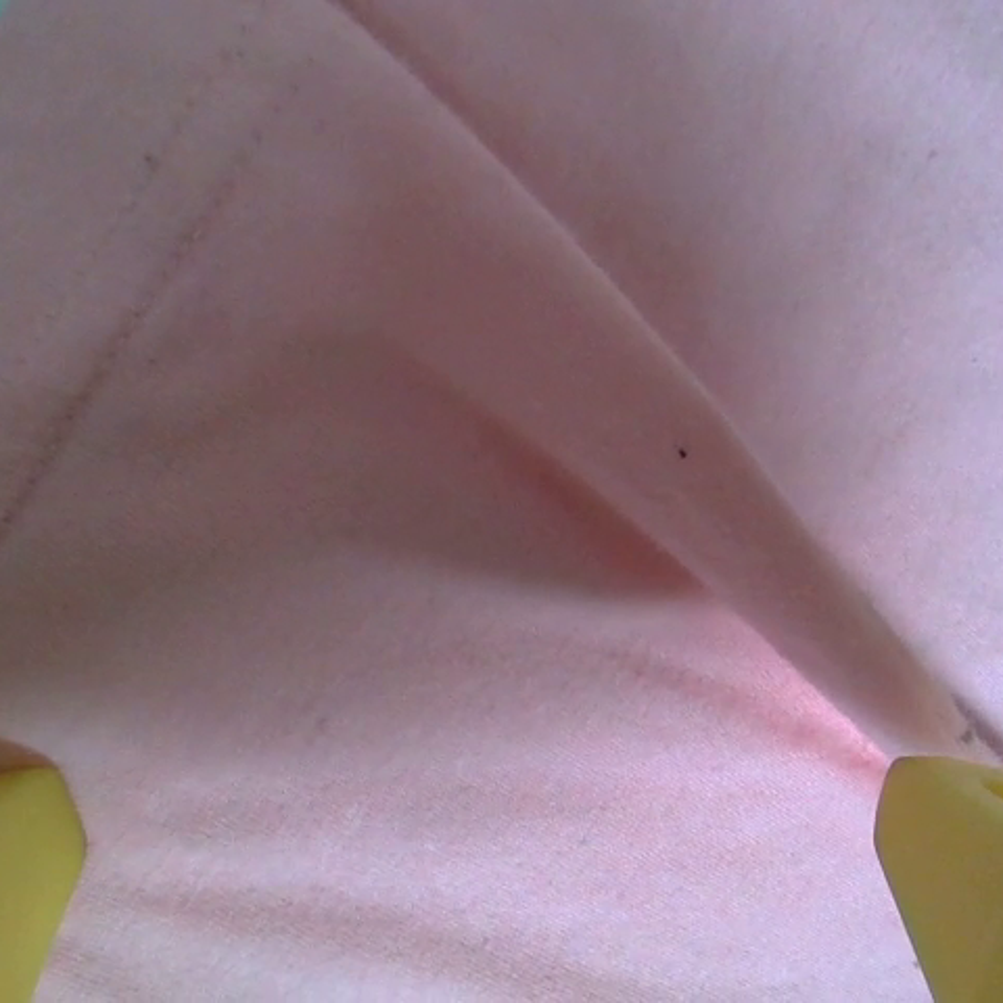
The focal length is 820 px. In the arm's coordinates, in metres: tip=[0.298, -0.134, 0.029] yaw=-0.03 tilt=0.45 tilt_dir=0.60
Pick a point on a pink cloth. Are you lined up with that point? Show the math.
Pink cloth: pixel (345, 427)
Where the gripper would land: (425, 737)
Gap right in the picture ≈ -0.009 m
Gap up in the picture ≈ 0.042 m
Picture right, in the arm's axes = (cos(yaw), sin(yaw)) = (cos(-0.03), sin(-0.03)) = (1.000, -0.030)
Picture up, in the arm's axes = (-sin(yaw), cos(yaw)) = (0.030, 1.000)
Move = gap right × picture right + gap up × picture up = -0.009 × (1.000, -0.030) + 0.042 × (0.030, 1.000) = (-0.008, 0.042) m
New position = tip + move = (0.298, -0.134) + (-0.008, 0.042) = (0.290, -0.092) m
Distance to move = √((-0.008)² + 0.042²) = 0.043 m
Lined up (within 0.02 m)? 0.043 ≥ 0.02, so no
